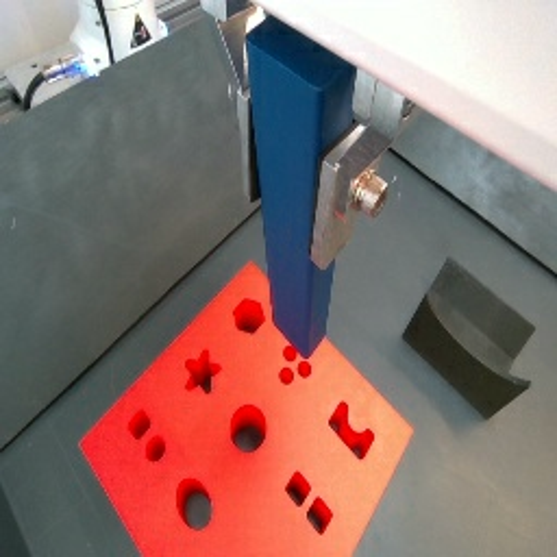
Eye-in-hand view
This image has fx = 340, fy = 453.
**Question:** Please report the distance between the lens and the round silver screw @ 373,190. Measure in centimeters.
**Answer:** It's 11.9 cm away.

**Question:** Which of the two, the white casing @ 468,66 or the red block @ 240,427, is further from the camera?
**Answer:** The red block is more distant.

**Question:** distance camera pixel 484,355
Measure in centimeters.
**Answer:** I'd say 42.6 cm.

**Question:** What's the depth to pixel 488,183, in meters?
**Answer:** It's 0.515 m away.

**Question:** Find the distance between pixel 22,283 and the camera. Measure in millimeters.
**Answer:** I'd estimate 351 mm.

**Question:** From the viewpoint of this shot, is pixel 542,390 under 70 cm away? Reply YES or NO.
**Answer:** YES

